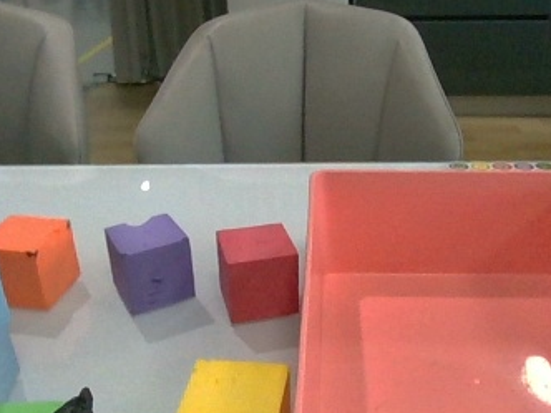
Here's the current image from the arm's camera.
[request] How far is point [148, 176] away from point [87, 193]?
[1] 8.1 cm [2] 2.0 cm [3] 4.0 cm
[reply] [1] 8.1 cm
[request] Depth of point [92, 204] from the viewer?
[1] 46.7 cm [2] 79.0 cm [3] 16.3 cm [4] 27.6 cm
[reply] [2] 79.0 cm
[request] Who's closer to the camera, point [438, 339] or point [87, 193]?
[1] point [438, 339] [2] point [87, 193]
[reply] [1] point [438, 339]
[request] Can you tell how far point [397, 262] is from the camera?
[1] 86.9 cm [2] 61.7 cm
[reply] [2] 61.7 cm
[request] Is point [85, 402] nearer to the point the photo was taken from than point [424, 140]?
[1] No [2] Yes
[reply] [2] Yes
[request] Estimate the distance that separates point [397, 262] and point [438, 339].
[1] 62.9 cm [2] 34.6 cm [3] 10.5 cm [4] 19.1 cm
[reply] [3] 10.5 cm
[request] quick q: point [148, 176] under 200 cm from the cam?
[1] No [2] Yes
[reply] [2] Yes
[request] Length of the straight line joining point [424, 140] and point [85, 402]?
[1] 154.9 cm [2] 92.2 cm
[reply] [2] 92.2 cm
